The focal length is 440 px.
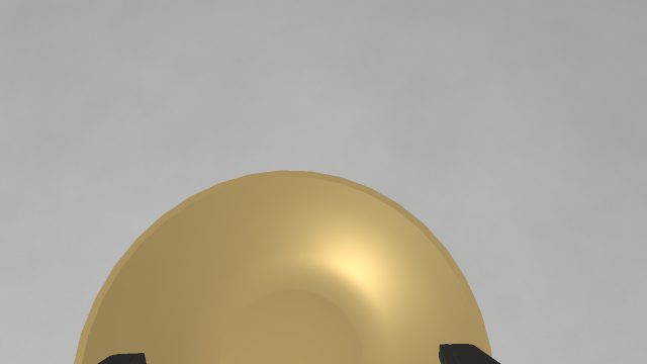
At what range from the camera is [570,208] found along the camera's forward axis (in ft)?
0.78

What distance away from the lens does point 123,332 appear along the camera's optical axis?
183mm

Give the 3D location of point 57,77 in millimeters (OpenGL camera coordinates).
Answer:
(-163, 64, -272)

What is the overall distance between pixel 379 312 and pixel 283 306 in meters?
0.05

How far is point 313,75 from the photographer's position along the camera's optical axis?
27.2cm

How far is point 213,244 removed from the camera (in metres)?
0.21

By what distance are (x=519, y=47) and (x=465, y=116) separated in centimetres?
6.4

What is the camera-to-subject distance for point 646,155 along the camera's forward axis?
24.9cm

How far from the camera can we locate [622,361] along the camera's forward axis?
0.681 ft

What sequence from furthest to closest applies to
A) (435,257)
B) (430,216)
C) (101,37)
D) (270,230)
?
1. (101,37)
2. (430,216)
3. (270,230)
4. (435,257)

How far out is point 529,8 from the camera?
0.956 ft

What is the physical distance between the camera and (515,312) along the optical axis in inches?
8.52

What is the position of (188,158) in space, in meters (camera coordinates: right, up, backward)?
(-0.076, 0.013, -0.250)

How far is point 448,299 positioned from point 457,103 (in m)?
0.13

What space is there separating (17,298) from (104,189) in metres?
0.07

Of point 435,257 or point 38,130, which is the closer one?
point 435,257

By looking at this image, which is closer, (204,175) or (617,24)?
(204,175)
